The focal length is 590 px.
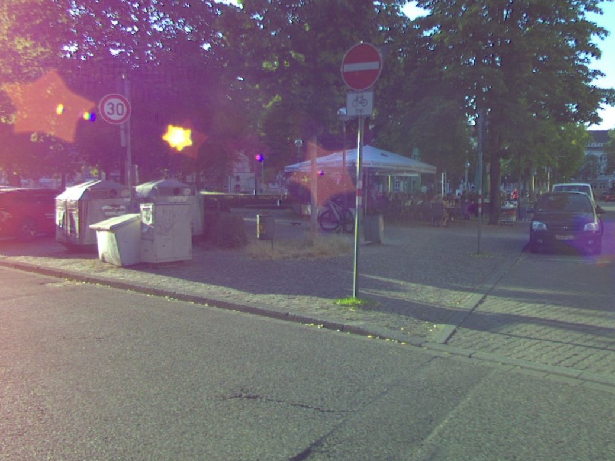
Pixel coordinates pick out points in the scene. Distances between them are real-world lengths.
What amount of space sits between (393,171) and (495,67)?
239 inches

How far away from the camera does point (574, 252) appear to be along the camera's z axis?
13711mm

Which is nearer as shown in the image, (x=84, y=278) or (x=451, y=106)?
(x=84, y=278)

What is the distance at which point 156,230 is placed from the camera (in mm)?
10633

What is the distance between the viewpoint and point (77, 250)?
46.1ft

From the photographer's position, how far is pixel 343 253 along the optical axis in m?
12.1

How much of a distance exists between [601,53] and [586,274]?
15632 millimetres

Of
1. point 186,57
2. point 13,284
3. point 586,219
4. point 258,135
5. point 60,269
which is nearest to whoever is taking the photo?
point 13,284

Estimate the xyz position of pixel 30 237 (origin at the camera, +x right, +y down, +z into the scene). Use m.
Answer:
(-7.66, 0.12, 17.74)

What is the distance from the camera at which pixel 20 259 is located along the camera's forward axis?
527 inches

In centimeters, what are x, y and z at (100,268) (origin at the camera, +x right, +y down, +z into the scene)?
(-368, 64, 1132)

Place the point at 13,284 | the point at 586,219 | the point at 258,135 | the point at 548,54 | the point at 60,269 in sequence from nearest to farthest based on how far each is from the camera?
the point at 13,284 < the point at 60,269 < the point at 586,219 < the point at 258,135 < the point at 548,54

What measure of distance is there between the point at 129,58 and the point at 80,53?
1.28m

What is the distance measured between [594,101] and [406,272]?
48.8 feet

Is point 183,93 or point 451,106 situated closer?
point 183,93

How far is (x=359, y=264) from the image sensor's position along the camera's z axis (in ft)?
35.3

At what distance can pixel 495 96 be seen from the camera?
20763 mm

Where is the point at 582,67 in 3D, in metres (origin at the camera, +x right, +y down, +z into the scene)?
(10.32, -5.92, 20.76)

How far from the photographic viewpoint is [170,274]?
1035cm

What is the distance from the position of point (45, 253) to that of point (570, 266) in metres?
11.9

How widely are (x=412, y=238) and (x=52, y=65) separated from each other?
11380 millimetres

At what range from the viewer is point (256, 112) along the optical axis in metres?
19.2

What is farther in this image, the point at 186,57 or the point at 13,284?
the point at 186,57
